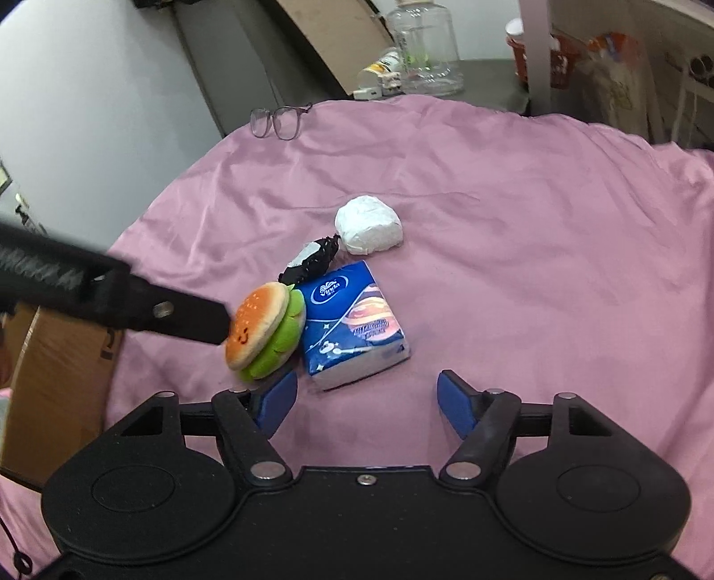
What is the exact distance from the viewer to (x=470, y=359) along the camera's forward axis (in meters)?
0.165

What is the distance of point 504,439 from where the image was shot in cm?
6.8

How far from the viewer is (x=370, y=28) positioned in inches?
26.53

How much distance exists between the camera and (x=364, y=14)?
66.2 cm

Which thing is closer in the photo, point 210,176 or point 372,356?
point 372,356

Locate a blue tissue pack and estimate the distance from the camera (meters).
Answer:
(352, 323), 0.175 meters

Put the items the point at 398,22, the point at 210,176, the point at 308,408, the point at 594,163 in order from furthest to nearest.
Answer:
the point at 398,22
the point at 210,176
the point at 594,163
the point at 308,408

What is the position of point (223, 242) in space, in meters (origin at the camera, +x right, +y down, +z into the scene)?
(-0.142, -0.052, 0.307)

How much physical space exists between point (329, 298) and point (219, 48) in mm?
1411

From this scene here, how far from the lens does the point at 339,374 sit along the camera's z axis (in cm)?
16.8

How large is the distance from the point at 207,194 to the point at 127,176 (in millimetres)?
1122

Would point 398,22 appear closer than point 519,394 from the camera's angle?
No

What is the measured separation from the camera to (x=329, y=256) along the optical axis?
220 mm

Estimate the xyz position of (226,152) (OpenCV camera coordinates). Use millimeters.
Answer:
(-217, -220, 451)

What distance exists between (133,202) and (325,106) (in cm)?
117.4

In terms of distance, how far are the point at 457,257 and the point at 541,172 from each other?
0.127 meters

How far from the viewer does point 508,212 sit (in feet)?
0.754

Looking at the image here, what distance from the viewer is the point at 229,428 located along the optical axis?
0.070 metres
